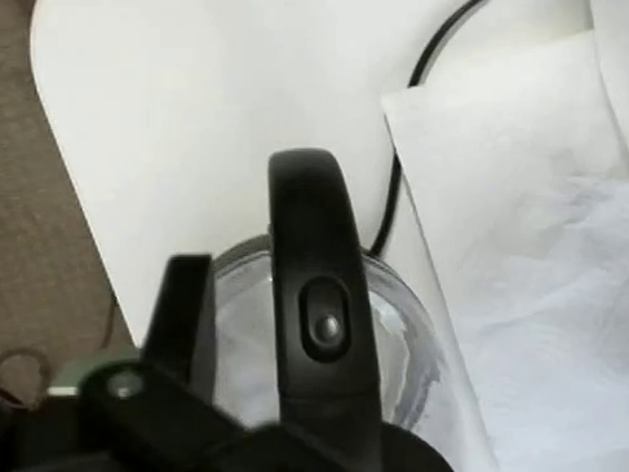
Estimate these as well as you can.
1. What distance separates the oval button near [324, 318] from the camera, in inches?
14.5 in.
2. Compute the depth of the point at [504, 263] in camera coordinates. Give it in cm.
56.5 cm.
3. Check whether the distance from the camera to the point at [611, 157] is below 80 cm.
Yes.
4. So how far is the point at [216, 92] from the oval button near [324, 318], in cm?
20.2 cm.
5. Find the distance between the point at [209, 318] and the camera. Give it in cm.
14.2 cm.
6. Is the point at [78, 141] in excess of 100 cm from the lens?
No.
